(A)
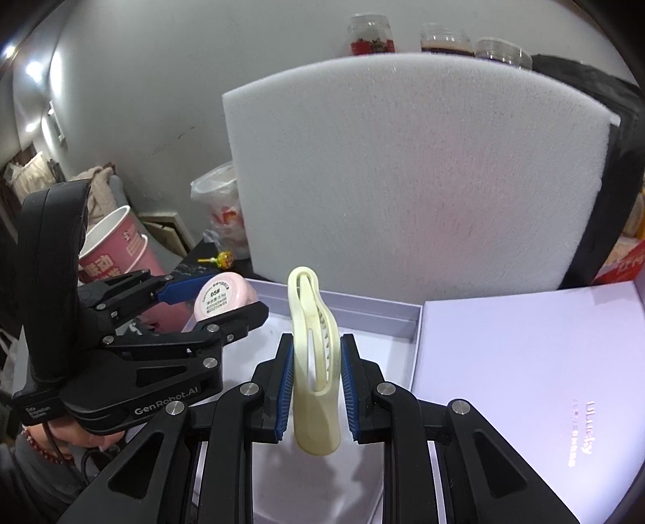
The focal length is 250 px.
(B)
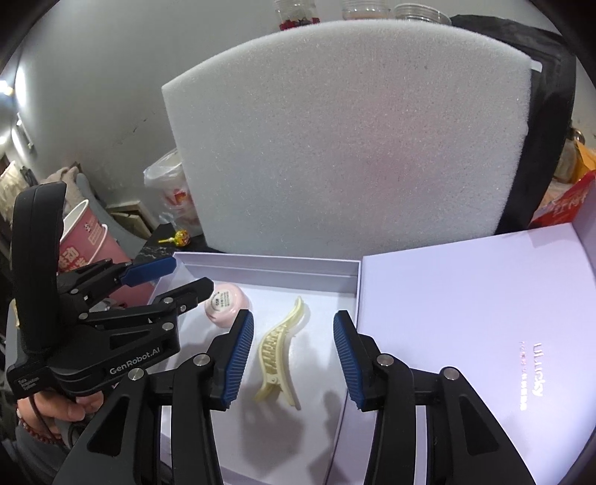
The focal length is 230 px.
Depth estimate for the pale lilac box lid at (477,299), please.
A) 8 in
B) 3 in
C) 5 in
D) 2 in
C
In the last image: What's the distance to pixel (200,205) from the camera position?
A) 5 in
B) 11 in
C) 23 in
B
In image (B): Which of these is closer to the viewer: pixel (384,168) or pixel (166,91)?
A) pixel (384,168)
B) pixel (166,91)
A
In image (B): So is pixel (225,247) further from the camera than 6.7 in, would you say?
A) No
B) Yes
B
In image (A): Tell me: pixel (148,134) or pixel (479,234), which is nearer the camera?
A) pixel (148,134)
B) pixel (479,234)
B
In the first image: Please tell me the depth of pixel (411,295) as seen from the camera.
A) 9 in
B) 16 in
A
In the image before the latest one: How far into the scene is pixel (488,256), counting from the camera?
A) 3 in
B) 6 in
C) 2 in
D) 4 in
B
